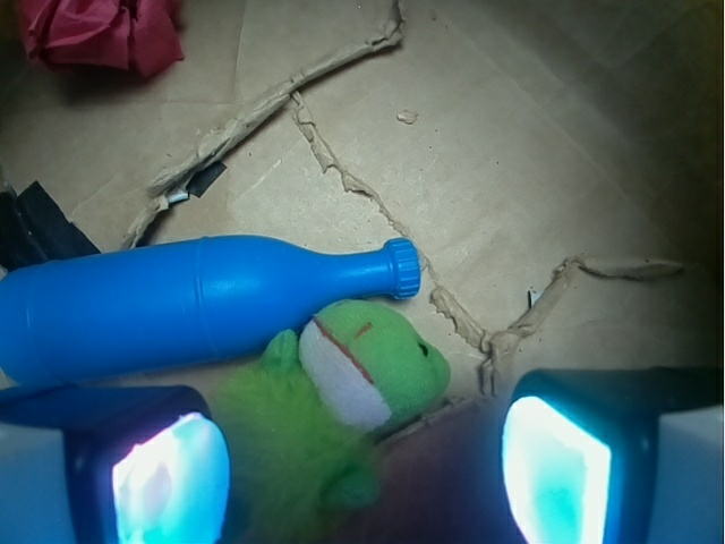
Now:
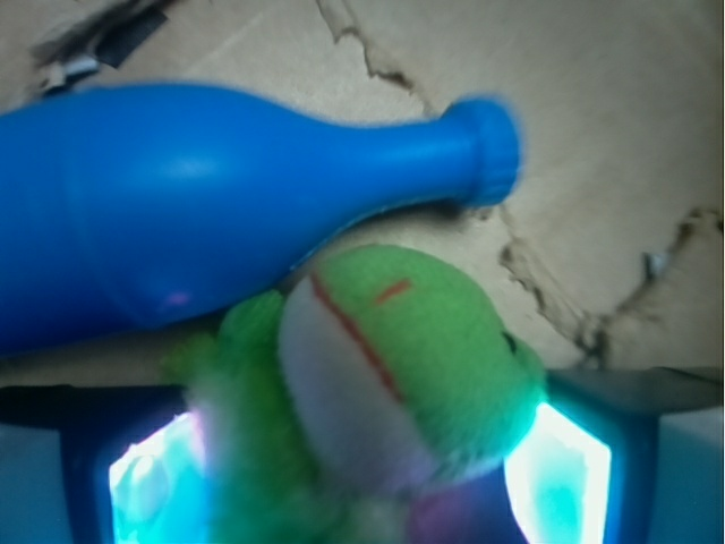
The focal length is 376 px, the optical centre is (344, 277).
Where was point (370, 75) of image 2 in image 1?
[346, 191]
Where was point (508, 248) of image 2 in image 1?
[432, 293]
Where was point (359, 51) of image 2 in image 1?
[338, 176]
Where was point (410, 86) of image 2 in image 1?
[370, 196]
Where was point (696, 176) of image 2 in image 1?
[568, 236]
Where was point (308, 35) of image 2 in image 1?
[308, 170]
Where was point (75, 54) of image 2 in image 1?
[173, 190]
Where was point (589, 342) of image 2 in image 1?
[485, 349]
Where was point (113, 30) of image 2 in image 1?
[195, 174]
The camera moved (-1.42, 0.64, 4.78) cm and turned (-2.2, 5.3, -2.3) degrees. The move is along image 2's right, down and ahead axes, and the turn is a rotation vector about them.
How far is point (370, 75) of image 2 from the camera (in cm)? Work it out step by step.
Match in image 1: (346, 191)
Lens distortion: small
With the camera's turn undone = (346, 191) rotated by (2.2, -5.3, 2.3) degrees = (315, 175)
Shift in y = 175 - 75 = 100 px
Pixels from centre = 175 - 277 = -102 px
Depth = (focal length * move down - pixels from centre * move ahead) / shift = (376 * 0.64 - (-102) * 4.78) / 100 = (240.64 - (-487.56)) / 100 = 728.2 / 100 = 7.3 cm
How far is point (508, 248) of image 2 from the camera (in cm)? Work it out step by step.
Match in image 1: (432, 293)
Lens distortion: small
With the camera's turn undone = (432, 293) rotated by (2.2, -5.3, 2.3) degrees = (396, 281)
Shift in x = 396 - 508 = -112 px
Pixels from centre = 396 - 344 = 52 px
Depth = (focal length * move right - pixels from centre * move ahead) / shift = (376 * (-1.42) - 52 * 4.78) / (-112) = (-533.92 - 248.56) / (-112) = -782.48 / (-112) = 7.0 cm
